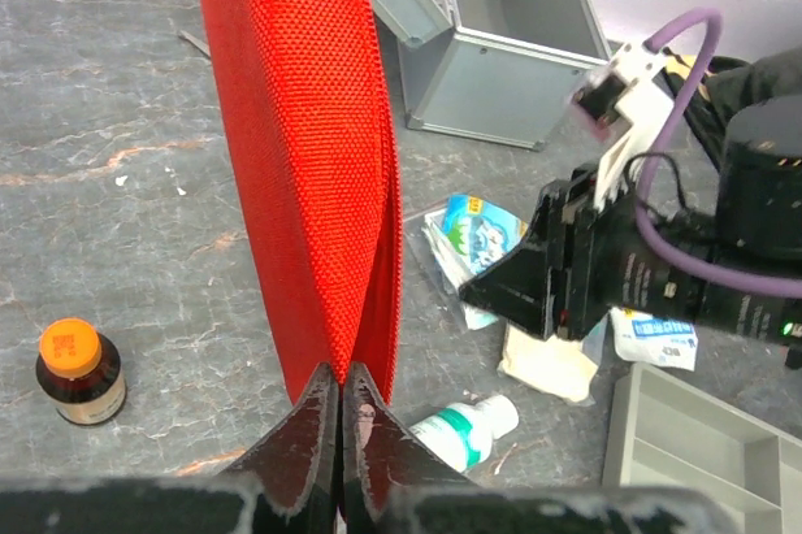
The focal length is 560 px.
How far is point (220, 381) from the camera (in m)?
0.405
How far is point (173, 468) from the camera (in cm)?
37.2
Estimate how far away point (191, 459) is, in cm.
37.7
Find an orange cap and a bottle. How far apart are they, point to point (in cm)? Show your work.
Orange cap: at (70, 350), depth ≈ 29.1 cm
Bottle: at (460, 430), depth ≈ 39.1 cm
Difference in the image plane ≈ 23.2 cm
Depth difference = 39.1 − 29.1 = 10.0 cm
Distance = √(difference in the image plane² + depth difference²) = √(23.2² + 10.0²) = 25.3 cm
